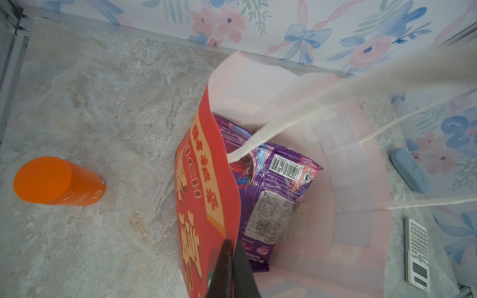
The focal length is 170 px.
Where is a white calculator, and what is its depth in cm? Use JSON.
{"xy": [417, 255], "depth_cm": 48.7}
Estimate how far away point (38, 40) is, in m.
0.325
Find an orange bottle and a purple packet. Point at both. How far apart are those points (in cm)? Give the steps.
Orange bottle: at (55, 181), depth ≈ 19.3 cm
Purple packet: at (271, 196), depth ≈ 19.0 cm
Difference across the image ≈ 25.1 cm
Depth difference = 19.3 − 19.0 = 0.3 cm
Distance = √(difference across the image² + depth difference²) = √(25.1² + 0.3²) = 25.1 cm
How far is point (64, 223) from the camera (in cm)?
26.6
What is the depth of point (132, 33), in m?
0.395
